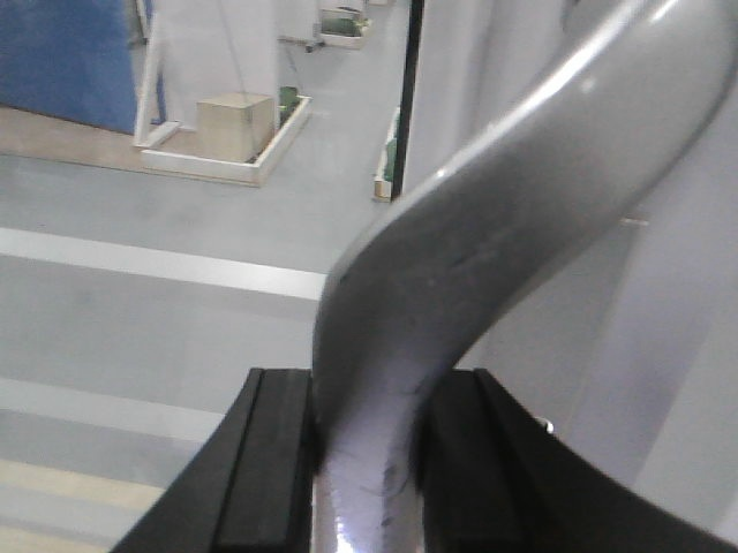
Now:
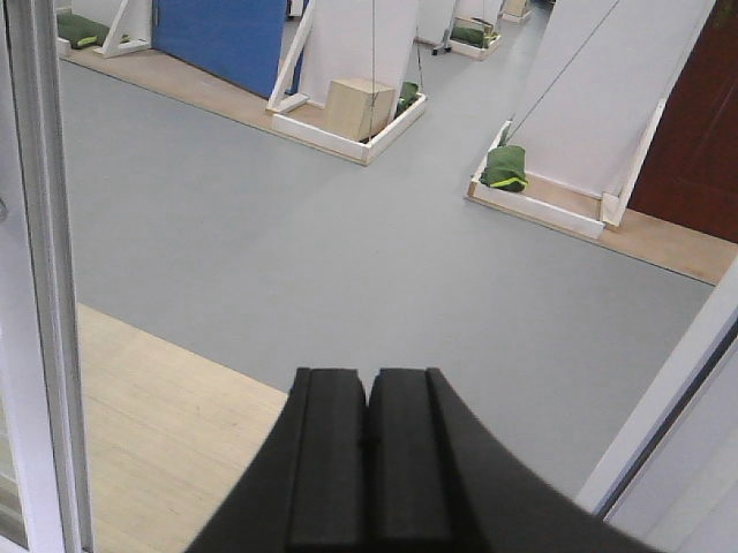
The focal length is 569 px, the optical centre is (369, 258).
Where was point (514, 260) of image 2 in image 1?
hidden
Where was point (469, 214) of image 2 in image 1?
[381, 216]
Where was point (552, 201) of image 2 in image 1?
hidden
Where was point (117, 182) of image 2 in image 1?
out of view
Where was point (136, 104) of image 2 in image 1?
out of view
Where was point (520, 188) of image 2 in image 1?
hidden
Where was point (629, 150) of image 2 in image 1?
hidden
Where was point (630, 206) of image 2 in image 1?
hidden
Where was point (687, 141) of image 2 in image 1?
hidden
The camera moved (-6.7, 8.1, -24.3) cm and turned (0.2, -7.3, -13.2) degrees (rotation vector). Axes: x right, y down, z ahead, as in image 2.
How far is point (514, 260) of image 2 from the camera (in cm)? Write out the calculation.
In image 1: hidden, so can't triangulate
Depth ≈ 235.6 cm
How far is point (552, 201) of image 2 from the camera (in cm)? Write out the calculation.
In image 1: hidden, so can't triangulate
Depth ≈ 292.0 cm
